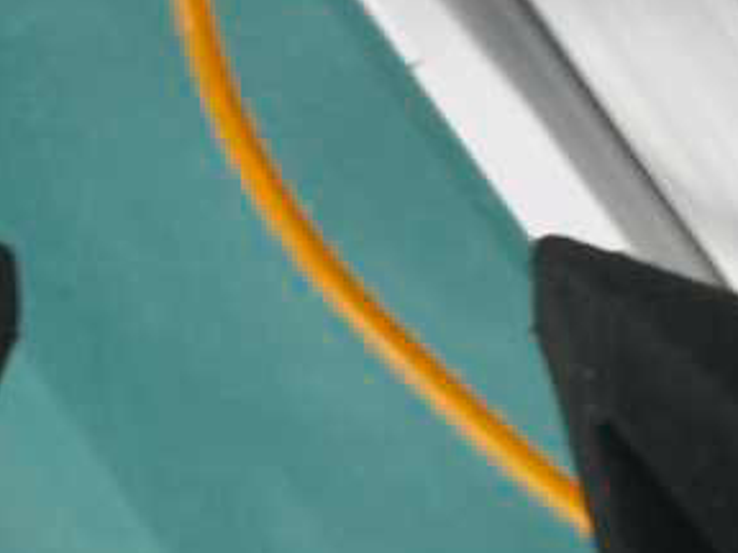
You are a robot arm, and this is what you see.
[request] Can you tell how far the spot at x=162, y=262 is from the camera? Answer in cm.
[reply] 26.0
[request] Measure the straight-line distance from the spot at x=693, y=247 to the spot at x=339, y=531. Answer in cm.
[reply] 8.0
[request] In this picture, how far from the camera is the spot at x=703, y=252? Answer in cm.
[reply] 22.5
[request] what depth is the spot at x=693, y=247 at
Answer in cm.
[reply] 22.5
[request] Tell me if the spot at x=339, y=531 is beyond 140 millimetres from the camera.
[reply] Yes.
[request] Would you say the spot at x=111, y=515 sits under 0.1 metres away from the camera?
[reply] No.
